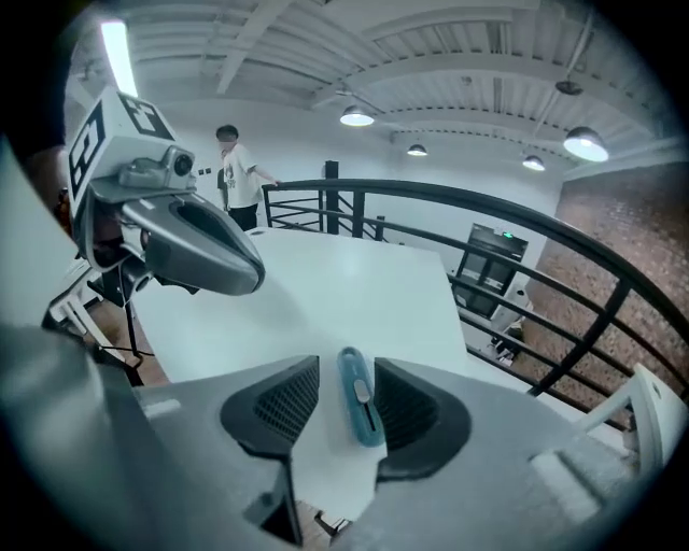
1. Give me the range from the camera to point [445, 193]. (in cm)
55.8 cm.
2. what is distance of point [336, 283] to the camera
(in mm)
It's 320 mm away.
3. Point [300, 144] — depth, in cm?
Around 268.0 cm.
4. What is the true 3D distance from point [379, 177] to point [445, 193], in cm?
Straight line: 513.5 cm.
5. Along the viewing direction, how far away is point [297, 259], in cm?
About 40.4 cm from the camera.
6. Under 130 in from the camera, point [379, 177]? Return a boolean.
false
